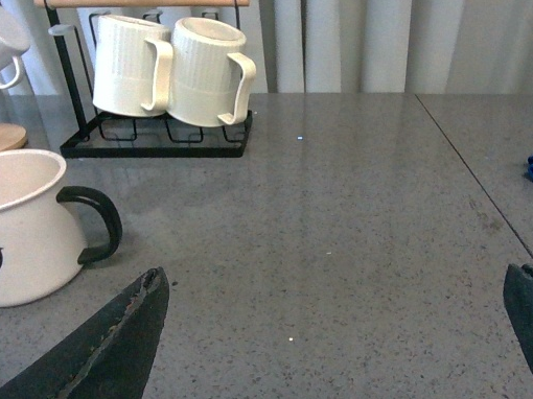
**What's the distance to the cup at (21, 244) from the camera position? Answer in a sentence.**
Measured from the camera, the cup at (21, 244) is 276 millimeters away.

**lateral delta fingertips to the cup at (21, 244)
Answer in a sentence.**
The off-center distance of the cup at (21, 244) from the gripper centerline is 188 millimeters to the left.

